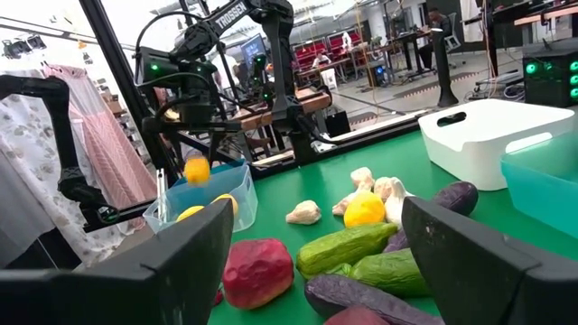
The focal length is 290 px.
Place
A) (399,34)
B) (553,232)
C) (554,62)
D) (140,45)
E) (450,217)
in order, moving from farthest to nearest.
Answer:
(399,34) → (554,62) → (140,45) → (553,232) → (450,217)

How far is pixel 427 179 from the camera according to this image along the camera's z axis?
1.694 ft

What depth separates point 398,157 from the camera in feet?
2.14

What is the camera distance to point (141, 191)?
3745mm

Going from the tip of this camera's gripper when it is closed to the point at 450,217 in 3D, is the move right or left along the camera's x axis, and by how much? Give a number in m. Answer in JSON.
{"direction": "right", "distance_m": 0.036}

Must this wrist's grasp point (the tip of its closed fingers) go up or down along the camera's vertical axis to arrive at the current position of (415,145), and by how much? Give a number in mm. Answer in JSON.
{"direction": "up", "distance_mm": 56}

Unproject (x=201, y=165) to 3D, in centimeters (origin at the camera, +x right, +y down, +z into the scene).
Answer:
(-17.0, 0.7, 57.0)

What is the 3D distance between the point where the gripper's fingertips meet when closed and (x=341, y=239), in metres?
0.26

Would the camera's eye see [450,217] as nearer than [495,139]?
Yes

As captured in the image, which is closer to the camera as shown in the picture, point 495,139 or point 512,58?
point 495,139

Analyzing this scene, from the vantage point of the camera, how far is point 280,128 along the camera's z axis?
0.76m

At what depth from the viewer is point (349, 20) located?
4.57 m

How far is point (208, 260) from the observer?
84 millimetres

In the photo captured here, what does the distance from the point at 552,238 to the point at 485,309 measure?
1.078ft

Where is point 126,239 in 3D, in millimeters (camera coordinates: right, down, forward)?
(-1941, 916, 3511)

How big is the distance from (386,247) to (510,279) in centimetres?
28.8

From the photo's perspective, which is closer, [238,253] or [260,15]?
[238,253]

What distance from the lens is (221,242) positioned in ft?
0.31

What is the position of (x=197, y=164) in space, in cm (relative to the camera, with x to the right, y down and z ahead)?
(-17.8, 0.5, 56.7)

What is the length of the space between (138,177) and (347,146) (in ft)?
12.16

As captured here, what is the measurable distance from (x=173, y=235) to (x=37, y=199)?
3.85 metres

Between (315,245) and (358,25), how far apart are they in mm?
4859

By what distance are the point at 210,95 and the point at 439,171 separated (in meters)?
0.44

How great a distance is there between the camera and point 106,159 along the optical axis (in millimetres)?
3509

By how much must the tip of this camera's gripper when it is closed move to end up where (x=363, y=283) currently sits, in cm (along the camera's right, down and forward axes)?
(6.1, 10.3, 18.9)

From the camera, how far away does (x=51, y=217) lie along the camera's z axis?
304.6 centimetres

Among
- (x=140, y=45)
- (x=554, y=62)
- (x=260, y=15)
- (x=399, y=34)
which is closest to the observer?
(x=140, y=45)
